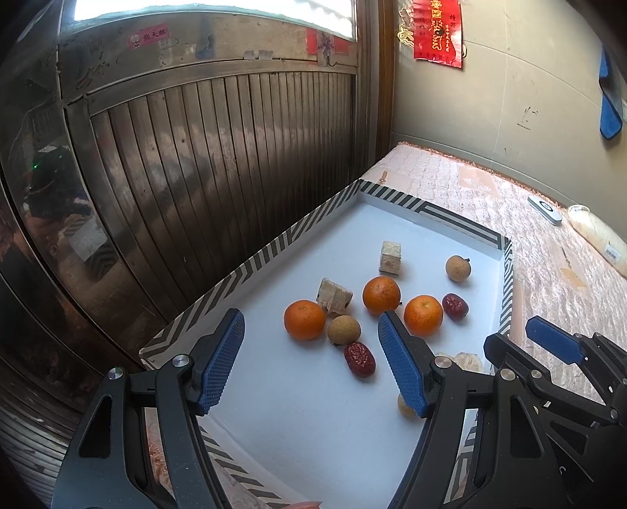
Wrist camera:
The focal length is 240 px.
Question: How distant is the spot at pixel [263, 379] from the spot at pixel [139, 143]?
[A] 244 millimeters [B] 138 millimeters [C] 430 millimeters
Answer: [A] 244 millimeters

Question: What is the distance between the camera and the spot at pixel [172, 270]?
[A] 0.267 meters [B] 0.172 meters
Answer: [A] 0.267 meters

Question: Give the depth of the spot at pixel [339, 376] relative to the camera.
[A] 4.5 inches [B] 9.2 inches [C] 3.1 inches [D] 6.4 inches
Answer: [D] 6.4 inches

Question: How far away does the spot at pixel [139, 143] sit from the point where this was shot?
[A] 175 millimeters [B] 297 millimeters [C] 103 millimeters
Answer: [A] 175 millimeters

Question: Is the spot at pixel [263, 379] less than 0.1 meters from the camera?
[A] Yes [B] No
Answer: [B] No

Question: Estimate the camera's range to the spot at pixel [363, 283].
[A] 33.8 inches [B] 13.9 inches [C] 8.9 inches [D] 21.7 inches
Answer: [C] 8.9 inches

